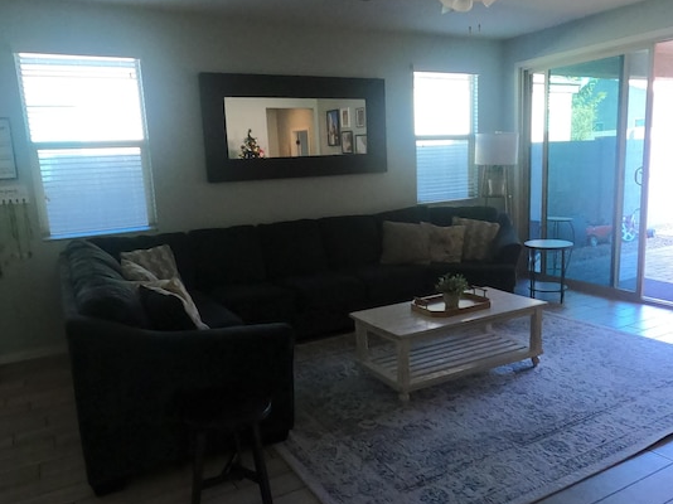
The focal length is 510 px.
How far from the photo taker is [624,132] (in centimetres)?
466

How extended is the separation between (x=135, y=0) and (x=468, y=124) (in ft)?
11.5

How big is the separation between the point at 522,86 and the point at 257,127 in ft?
9.86

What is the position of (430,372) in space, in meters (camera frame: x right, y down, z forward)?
(0.57, 0.73, 3.09)

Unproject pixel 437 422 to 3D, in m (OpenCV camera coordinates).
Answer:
(0.54, 0.90, 2.69)

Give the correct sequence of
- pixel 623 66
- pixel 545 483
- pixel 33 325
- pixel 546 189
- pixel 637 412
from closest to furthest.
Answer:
pixel 545 483 → pixel 637 412 → pixel 33 325 → pixel 623 66 → pixel 546 189

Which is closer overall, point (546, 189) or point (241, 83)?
point (241, 83)

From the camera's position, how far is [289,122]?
4.61 m

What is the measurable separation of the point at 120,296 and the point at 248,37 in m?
2.95

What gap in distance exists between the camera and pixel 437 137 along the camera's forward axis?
547 centimetres

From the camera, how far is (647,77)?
4.41 meters

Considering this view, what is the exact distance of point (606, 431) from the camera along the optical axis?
2.53m

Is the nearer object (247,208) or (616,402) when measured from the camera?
(616,402)

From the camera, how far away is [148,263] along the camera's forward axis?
3706mm

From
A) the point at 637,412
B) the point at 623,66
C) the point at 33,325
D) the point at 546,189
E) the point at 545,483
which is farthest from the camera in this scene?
the point at 546,189

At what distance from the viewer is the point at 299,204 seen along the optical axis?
4.78m

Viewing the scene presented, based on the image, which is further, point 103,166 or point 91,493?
point 103,166

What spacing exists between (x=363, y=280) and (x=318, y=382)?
114 cm

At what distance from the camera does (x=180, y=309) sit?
236 centimetres

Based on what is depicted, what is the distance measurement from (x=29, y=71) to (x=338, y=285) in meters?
2.74

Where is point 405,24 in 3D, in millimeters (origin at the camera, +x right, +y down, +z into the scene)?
(631, -2088, 4718)

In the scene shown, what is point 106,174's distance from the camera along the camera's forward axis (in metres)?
4.04

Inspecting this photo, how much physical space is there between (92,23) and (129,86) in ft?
1.59
